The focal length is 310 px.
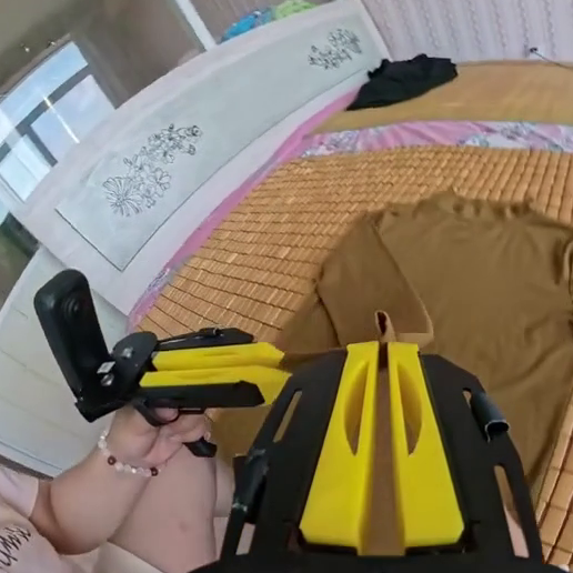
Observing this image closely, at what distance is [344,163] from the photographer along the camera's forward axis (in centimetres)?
98.5

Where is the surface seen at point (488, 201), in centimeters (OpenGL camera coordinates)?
(39.0, 19.0, -53.4)

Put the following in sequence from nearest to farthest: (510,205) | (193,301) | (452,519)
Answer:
(452,519)
(510,205)
(193,301)

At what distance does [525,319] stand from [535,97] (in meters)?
0.996

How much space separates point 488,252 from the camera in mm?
458

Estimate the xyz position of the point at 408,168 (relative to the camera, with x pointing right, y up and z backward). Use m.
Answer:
(0.305, 0.329, -0.775)

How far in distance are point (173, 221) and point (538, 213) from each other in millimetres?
1214

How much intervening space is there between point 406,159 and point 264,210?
470 mm

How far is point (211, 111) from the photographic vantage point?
48.85 inches

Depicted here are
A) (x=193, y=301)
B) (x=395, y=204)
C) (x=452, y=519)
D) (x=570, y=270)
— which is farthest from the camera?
(x=193, y=301)

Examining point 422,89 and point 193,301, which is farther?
point 422,89

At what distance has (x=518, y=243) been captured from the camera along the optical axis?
1.430 feet

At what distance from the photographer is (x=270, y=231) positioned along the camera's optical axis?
2.987 feet

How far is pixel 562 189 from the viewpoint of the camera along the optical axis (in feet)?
1.489

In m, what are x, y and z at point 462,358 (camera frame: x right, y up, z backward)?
(0.235, -0.093, -0.364)

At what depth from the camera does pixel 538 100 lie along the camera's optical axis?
75.0 cm

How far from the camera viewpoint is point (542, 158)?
1.793 feet

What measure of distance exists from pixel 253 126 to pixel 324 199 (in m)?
0.728

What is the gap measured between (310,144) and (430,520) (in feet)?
4.642

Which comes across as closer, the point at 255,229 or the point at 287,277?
the point at 287,277

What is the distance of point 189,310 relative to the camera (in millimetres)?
878

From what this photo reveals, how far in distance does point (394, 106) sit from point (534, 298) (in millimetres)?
1185
